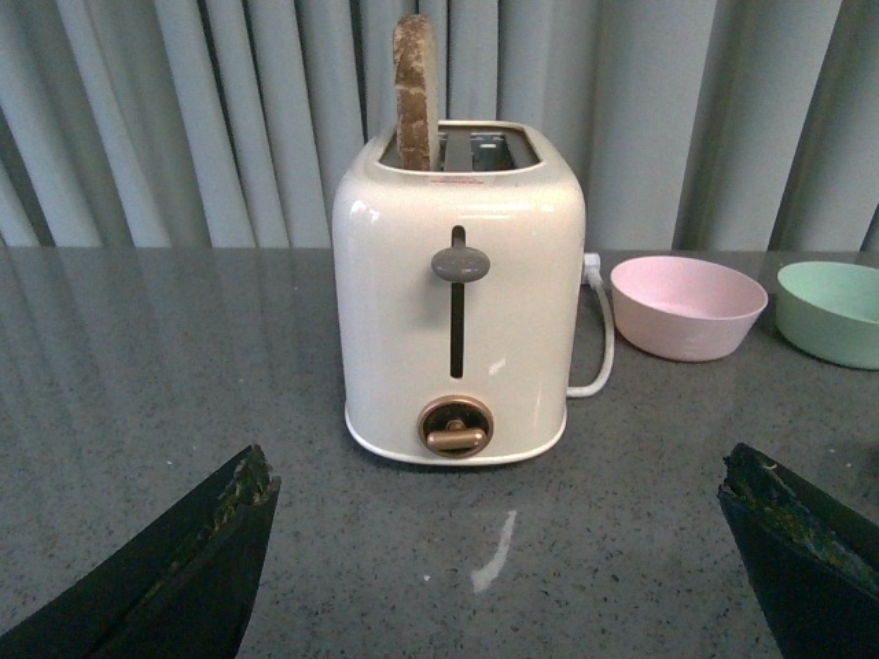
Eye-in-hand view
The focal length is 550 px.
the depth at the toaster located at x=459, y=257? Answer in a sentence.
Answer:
In camera coordinates, the toaster located at x=459, y=257 has a depth of 0.220 m.
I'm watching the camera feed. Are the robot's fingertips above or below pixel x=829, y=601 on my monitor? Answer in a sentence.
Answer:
The robot's fingertips appear above pixel x=829, y=601 in the image.
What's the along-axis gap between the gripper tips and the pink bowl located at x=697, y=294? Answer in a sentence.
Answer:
Ignoring sideways offset, the pink bowl located at x=697, y=294 is ahead of the fingertips along the gripper's axis by 0.356 m.
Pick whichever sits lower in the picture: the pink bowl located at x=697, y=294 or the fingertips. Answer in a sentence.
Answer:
In the picture, the fingertips appear lower than the pink bowl located at x=697, y=294.
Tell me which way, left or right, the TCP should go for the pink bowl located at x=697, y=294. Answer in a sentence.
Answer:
To line up with the pink bowl located at x=697, y=294, the gripper must shift right.
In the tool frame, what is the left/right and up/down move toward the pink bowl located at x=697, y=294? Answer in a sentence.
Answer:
The sideways and vertical offset from the gripper's axis to the pink bowl located at x=697, y=294 is 0.218 m right and 0.138 m down.
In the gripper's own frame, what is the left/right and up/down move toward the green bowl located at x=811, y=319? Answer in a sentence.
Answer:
The in-plane displacement from the gripper axis to the green bowl located at x=811, y=319 amounts to 0.273 m right and 0.124 m down.
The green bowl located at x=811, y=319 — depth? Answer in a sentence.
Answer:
The green bowl located at x=811, y=319 has a depth from the camera of 0.411 m.
